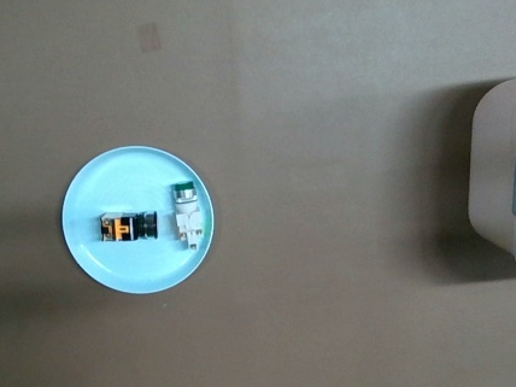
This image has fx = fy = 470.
(1) Is the pale blue plate at column 129, row 180 more than 40 cm wide? (yes/no)
Solution: No
(2) Move the pale blue plate at column 129, row 180, not the camera: which way, horizontally, gets it centred in the image?
Solution: Right
